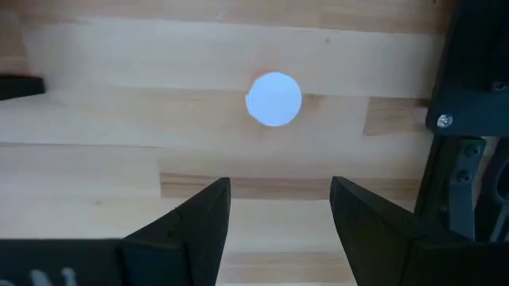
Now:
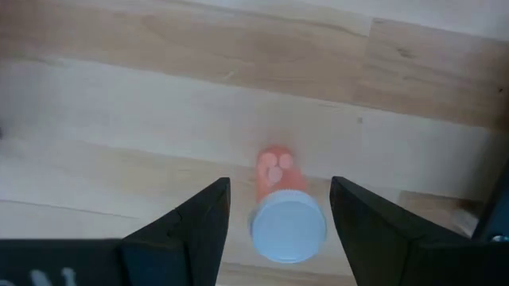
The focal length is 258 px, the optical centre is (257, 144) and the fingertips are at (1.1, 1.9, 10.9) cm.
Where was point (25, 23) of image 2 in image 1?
out of view
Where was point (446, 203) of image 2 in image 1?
[406, 104]
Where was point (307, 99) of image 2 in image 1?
[284, 28]
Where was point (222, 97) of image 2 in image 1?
[217, 34]
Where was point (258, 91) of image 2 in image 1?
[245, 26]
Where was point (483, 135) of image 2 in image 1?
[428, 41]
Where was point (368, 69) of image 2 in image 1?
out of view
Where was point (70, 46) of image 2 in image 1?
[88, 5]
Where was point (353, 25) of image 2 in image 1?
out of view
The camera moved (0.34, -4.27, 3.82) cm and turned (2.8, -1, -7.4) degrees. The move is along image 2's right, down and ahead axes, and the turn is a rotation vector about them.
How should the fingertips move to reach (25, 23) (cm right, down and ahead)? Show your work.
In image 1: out of view, so can't triangulate
Depth ≈ 12.7 cm
Right of the camera = (x - centre x) × depth / focal length = (25 - 257) × 12.7 / 258 = -11.4 cm
Down from the camera = (y - centre y) × depth / focal length = (23 - 144) × 12.7 / 258 = -6.0 cm
Offset = (right, down, depth) - fingertips = (-11.4, -6.0, 12.7) - (1.1, 1.9, 10.9) = (-12.5, -7.9, 1.8) cm
Between the fingers? no
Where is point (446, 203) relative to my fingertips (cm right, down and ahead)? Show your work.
In image 1: (406, 104)
Lens distortion: small
Without the rotation = (406, 104) rotated by (-2.8, 1, 7.4) degrees = (414, 136)
Shift in y = 136 - 203 = -67 px
Pixels from centre = 136 - 144 = -8 px
Depth = (focal length × move down - pixels from centre × move ahead) / shift = (258 × (-4.27) - (-8) × 3.82) / (-67) = (-1101.66 - (-30.56)) / (-67) = -1071.1 / (-67) = 16.0 cm
Right of the camera ≈ 11.9 cm
Down from the camera ≈ 3.7 cm
Offset = (right, down, depth) - fingertips = (11.9, 3.7, 16.0) - (1.1, 1.9, 10.9) = (10.8, 1.8, 5.1) cm
Between the fingers? no
